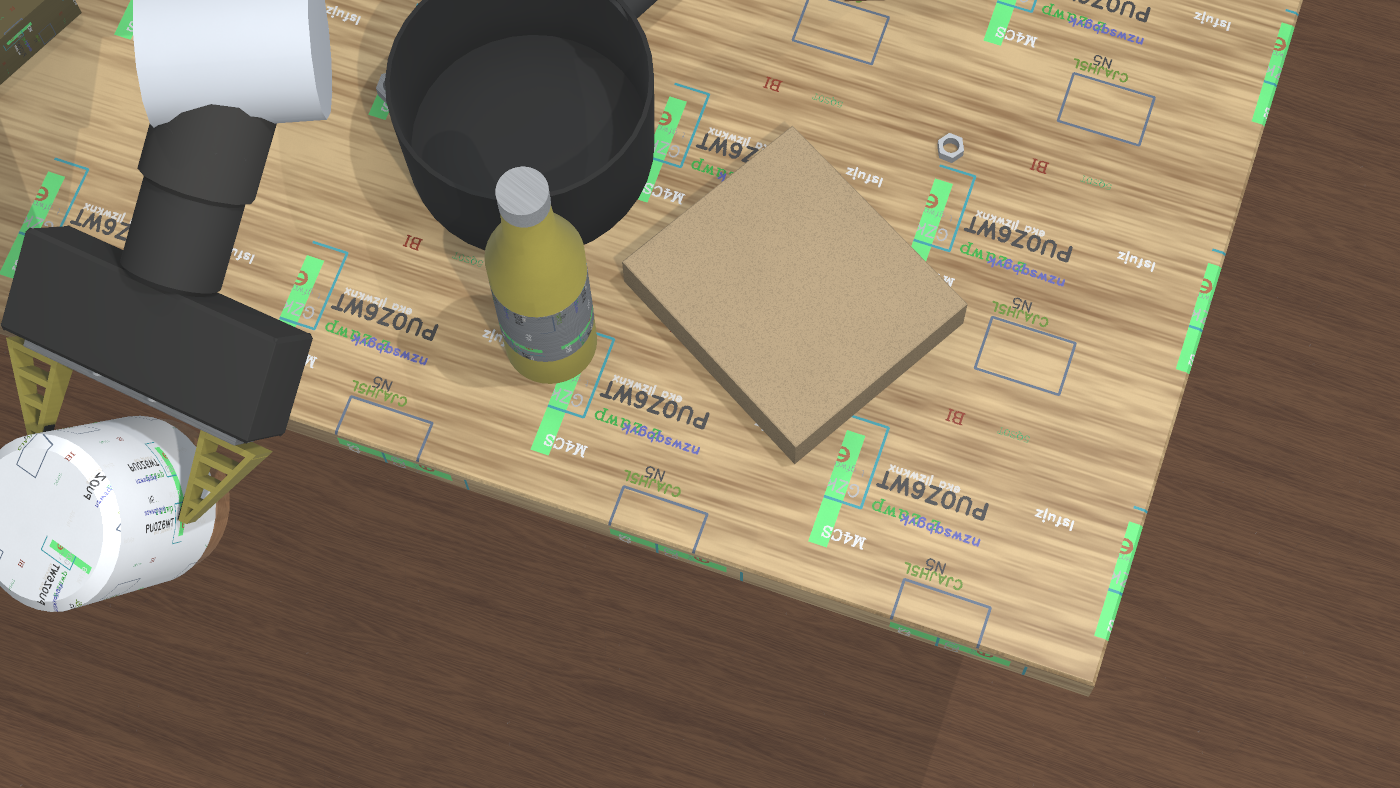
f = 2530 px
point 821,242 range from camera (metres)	1.62
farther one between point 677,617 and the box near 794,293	point 677,617
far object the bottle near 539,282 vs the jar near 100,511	bottle
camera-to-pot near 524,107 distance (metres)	1.69
